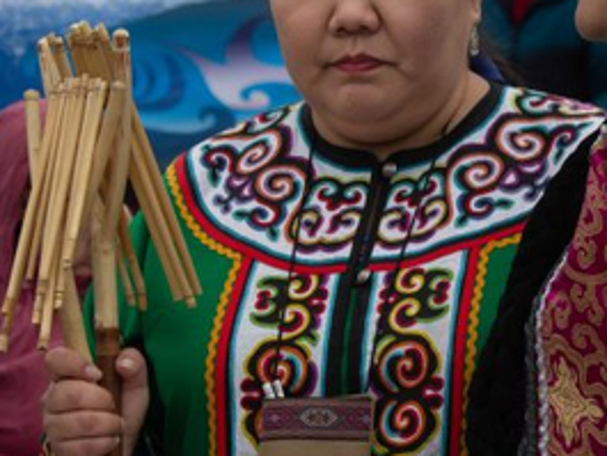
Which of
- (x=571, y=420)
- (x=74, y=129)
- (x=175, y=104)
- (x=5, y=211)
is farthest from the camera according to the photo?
(x=175, y=104)

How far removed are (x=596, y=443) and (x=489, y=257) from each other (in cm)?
47

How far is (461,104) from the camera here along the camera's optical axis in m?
2.13

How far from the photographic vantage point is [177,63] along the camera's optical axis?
26.5 feet

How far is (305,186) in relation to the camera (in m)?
2.11

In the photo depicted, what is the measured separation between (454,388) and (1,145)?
6.22ft

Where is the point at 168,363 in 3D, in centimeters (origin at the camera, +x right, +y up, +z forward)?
(-15, -15, 207)

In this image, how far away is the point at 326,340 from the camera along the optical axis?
2.00 m

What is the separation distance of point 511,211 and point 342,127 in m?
0.21

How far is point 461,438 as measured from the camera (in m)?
1.95

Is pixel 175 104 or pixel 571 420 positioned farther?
pixel 175 104

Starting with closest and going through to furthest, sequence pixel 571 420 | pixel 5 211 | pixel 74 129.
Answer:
pixel 571 420 < pixel 74 129 < pixel 5 211

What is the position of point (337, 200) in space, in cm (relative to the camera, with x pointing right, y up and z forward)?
(4, 3, 209)

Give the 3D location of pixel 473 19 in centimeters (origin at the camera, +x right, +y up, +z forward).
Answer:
(19, 24, 215)

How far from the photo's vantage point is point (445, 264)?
2.01 m

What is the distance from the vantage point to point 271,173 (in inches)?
84.2

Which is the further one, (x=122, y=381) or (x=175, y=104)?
(x=175, y=104)

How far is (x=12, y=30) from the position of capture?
8.19 m

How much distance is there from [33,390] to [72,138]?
2046 mm

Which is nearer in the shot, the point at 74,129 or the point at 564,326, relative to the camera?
the point at 564,326

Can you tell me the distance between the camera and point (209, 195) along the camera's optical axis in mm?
2159

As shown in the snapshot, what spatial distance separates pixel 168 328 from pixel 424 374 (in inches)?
11.7

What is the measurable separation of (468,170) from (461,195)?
0.04 metres
